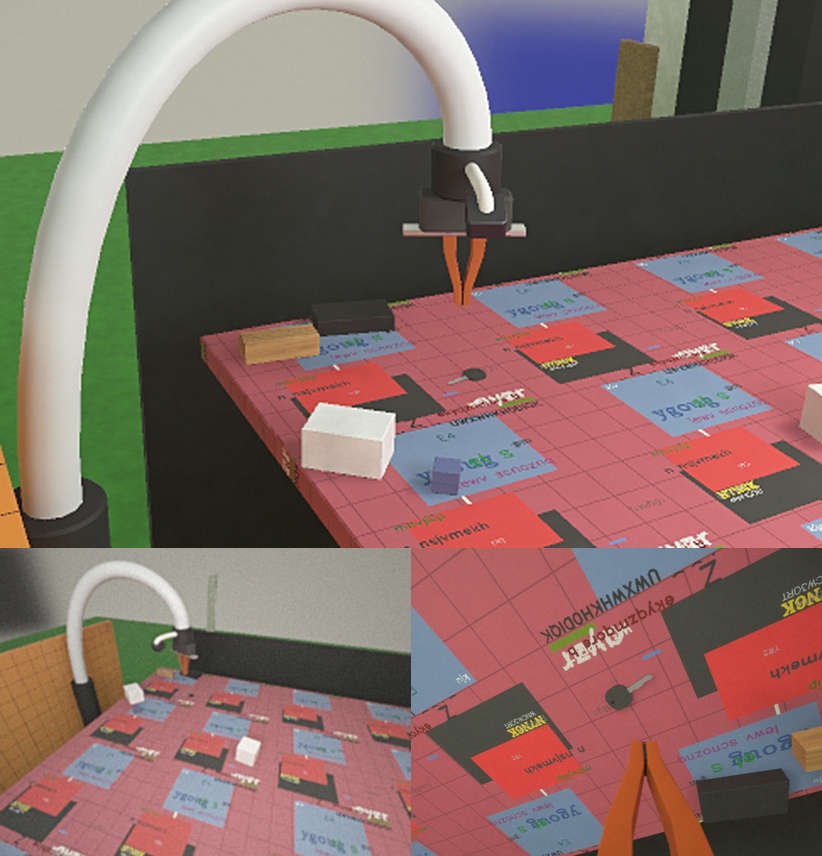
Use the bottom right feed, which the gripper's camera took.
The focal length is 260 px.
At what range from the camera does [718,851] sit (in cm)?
57.5

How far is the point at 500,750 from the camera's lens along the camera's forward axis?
0.301m

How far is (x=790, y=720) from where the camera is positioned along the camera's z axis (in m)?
0.257

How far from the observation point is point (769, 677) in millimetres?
235

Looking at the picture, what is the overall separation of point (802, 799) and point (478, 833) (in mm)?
657

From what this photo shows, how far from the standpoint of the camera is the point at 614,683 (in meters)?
0.248

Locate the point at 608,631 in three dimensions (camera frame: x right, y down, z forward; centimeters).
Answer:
(-0.7, -6.2, 22.3)

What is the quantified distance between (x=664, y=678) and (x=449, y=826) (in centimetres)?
38.4

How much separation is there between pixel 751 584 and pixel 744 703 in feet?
0.356

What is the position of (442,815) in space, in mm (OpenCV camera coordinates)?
(-248, 163, 371)

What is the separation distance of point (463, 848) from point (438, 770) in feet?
0.570

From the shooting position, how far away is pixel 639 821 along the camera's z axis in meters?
0.351

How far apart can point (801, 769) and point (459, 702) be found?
383mm

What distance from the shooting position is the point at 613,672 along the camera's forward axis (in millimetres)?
242

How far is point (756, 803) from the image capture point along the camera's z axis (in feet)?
0.955

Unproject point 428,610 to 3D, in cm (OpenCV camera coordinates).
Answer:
(-16.2, -7.9, 22.4)

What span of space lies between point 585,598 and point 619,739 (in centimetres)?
14.8

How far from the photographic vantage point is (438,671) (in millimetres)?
253
